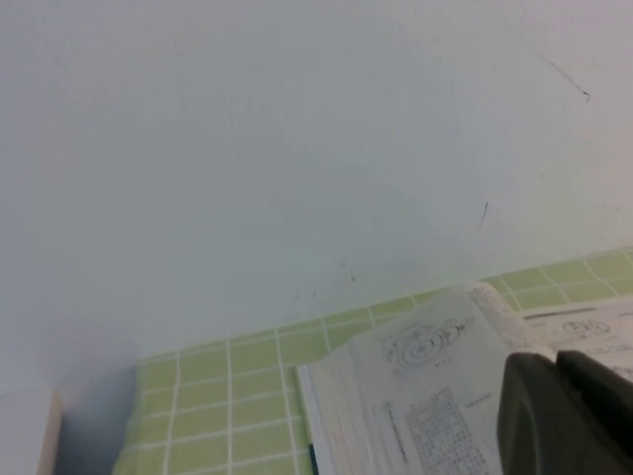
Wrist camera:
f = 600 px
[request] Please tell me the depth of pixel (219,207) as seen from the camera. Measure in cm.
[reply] approximately 56.1cm
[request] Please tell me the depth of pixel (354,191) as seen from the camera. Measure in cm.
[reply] approximately 59.0cm
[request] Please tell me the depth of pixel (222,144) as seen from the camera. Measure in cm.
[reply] approximately 53.2cm
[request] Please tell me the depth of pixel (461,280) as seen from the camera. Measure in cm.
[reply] approximately 67.5cm
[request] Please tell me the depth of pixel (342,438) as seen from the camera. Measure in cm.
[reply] approximately 48.2cm
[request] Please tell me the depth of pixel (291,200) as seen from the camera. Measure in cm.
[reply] approximately 57.7cm
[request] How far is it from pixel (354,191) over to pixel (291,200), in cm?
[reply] approximately 6.4cm
